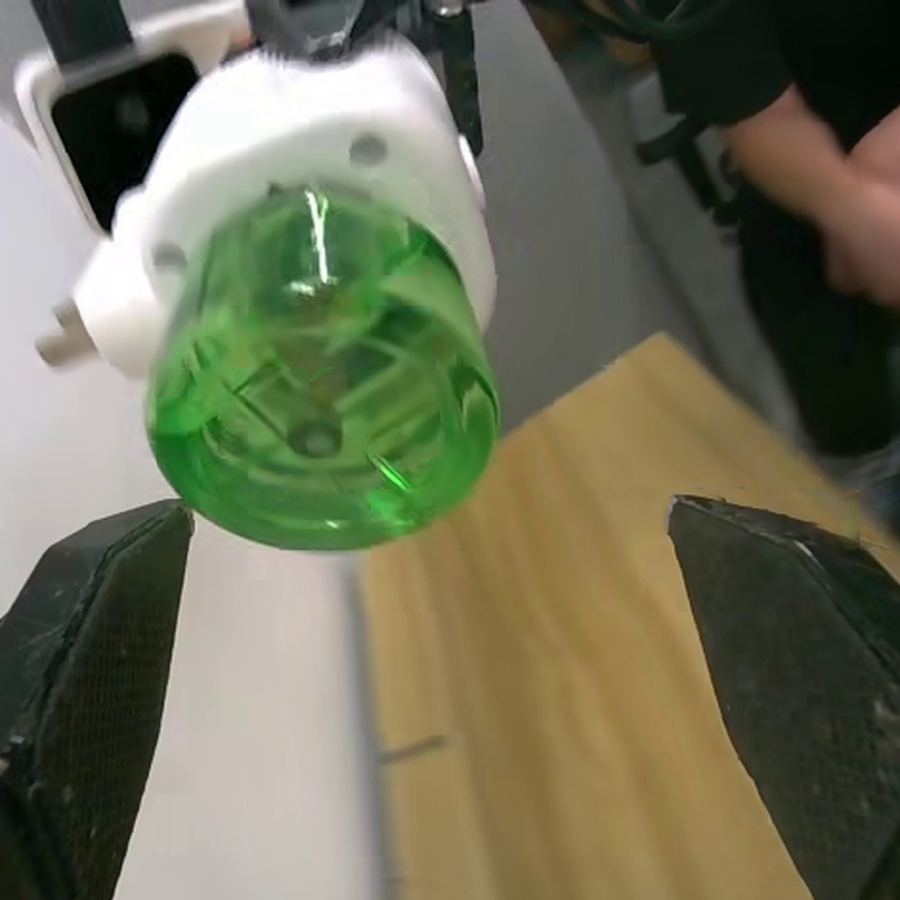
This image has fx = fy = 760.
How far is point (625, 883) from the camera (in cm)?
29.8
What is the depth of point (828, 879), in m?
0.068
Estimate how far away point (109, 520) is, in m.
0.098
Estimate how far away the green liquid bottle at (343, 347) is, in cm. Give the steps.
Real span ~ 4.9 cm
Endpoints: (278, 546), (389, 210)
Span in the image = sqrt((389 - 278)**2 + (546 - 210)**2) = 354 px
Depth = focal length * real span / span in the image = 760 * 4.9 / 354 = 10.5 cm
